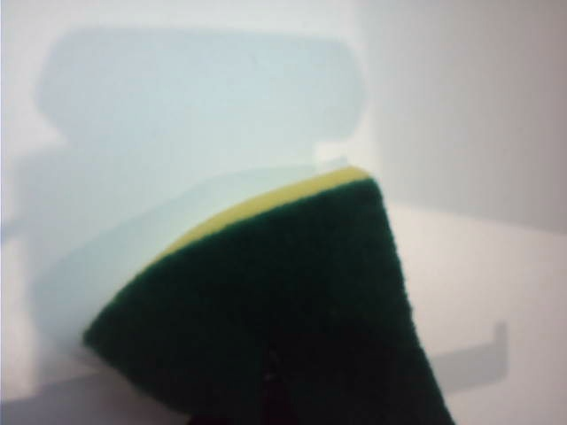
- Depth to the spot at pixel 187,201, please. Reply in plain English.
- The camera is 4.0 inches from the spot at pixel 187,201.
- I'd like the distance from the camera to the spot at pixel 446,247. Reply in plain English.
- It's 5.0 inches away.
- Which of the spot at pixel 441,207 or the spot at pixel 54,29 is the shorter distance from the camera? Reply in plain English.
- It looks like the spot at pixel 54,29 is nearer.
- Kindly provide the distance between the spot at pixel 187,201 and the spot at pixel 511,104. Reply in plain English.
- Close to 4.3 inches.
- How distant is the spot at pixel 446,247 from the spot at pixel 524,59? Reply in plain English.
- About 2.7 inches.
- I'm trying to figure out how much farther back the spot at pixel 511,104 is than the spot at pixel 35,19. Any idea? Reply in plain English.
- by 1.7 inches
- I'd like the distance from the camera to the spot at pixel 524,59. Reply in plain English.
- 5.3 inches from the camera.
